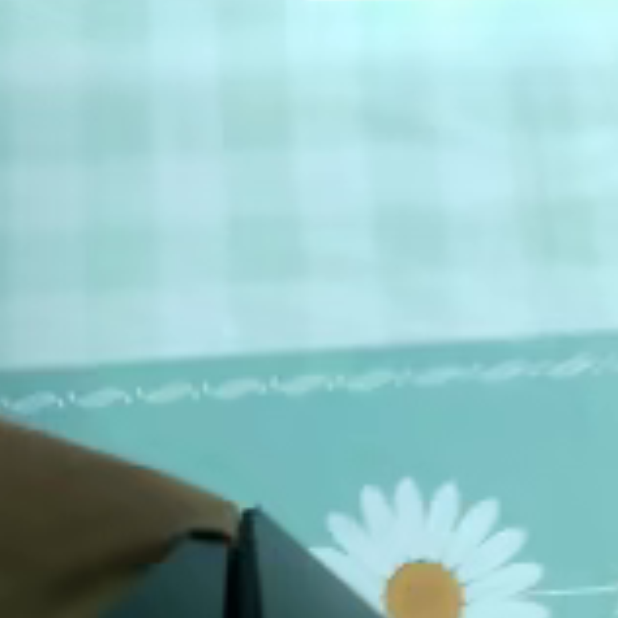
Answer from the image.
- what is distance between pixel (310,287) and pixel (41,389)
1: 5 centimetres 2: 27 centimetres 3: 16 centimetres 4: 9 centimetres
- 3
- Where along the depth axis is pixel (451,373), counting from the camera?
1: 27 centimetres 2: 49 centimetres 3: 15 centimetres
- 2
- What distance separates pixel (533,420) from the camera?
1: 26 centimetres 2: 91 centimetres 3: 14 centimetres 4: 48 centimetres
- 4
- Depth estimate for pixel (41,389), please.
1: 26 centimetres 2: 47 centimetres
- 2
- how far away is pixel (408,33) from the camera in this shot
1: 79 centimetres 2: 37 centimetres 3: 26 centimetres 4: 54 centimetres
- 4
